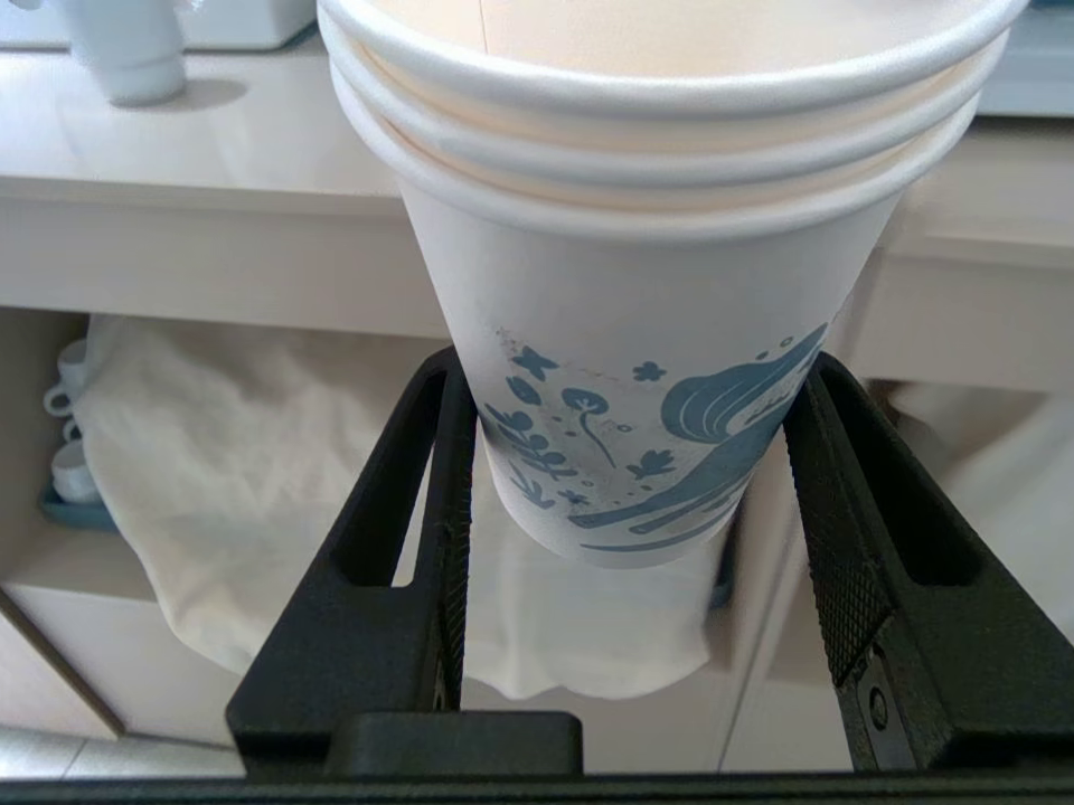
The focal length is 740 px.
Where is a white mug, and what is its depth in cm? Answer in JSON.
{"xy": [72, 479], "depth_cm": 83.2}
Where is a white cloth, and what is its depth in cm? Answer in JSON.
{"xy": [232, 415], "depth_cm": 75.9}
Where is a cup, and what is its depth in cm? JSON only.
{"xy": [57, 400], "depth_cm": 85.1}
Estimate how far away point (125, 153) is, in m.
0.470
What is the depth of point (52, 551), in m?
0.835
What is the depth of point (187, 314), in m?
0.507
